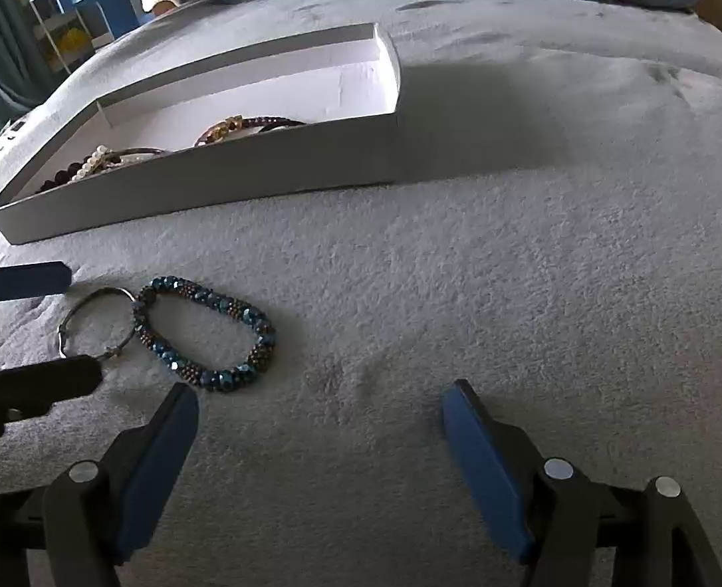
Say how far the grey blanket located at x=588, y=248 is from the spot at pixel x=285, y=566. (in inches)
6.2 inches.
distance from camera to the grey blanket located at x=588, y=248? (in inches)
6.0 inches.
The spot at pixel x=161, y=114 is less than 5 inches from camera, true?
Nope.
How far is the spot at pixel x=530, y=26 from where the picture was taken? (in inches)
15.5 inches.
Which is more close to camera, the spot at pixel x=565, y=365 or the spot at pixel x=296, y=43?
The spot at pixel x=565, y=365.
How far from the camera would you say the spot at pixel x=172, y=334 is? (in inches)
5.9 inches.
